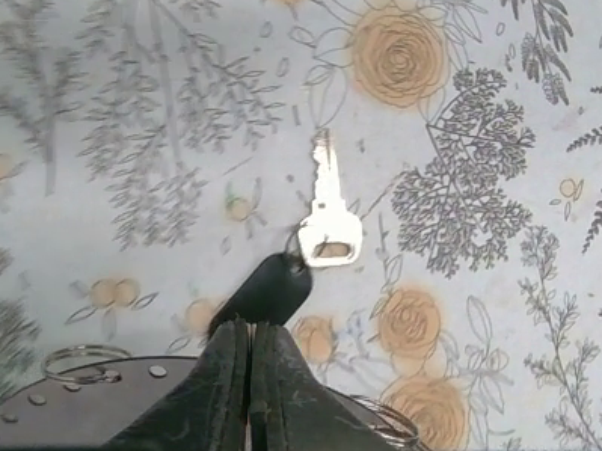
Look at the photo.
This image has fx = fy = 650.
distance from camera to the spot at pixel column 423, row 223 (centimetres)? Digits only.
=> 26.3
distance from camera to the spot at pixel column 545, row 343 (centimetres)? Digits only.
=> 27.3
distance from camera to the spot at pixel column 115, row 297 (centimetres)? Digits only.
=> 23.4
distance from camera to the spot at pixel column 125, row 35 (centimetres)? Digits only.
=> 23.9
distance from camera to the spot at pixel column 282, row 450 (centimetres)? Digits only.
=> 7.5
